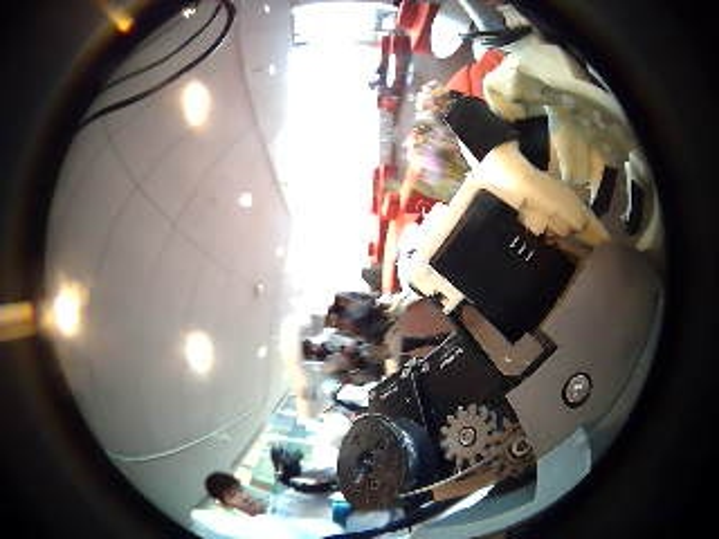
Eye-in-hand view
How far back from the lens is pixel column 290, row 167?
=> 3.76 meters.
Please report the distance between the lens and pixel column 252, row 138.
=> 2.12 meters.
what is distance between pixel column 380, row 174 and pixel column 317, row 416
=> 4.88 meters.
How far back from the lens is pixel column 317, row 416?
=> 0.41 meters.
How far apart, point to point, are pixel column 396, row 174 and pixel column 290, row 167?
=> 2.74 meters.
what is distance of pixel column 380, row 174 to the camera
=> 4.21 meters.
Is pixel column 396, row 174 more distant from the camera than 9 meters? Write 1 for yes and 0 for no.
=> 0
